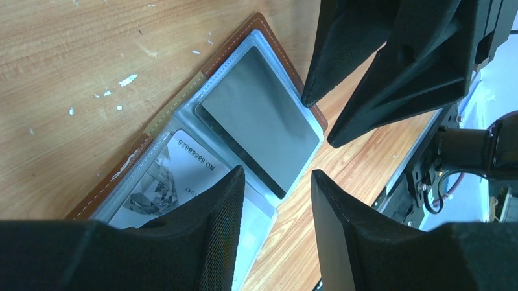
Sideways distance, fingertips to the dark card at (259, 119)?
left: 12 mm
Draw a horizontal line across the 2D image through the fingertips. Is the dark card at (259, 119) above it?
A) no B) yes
B) yes
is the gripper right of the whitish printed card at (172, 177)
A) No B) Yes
B) Yes
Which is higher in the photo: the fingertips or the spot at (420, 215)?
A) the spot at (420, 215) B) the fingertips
B) the fingertips
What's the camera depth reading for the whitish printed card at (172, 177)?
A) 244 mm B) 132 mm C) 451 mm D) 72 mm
B) 132 mm
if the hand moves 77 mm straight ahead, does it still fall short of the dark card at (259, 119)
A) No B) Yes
A) No
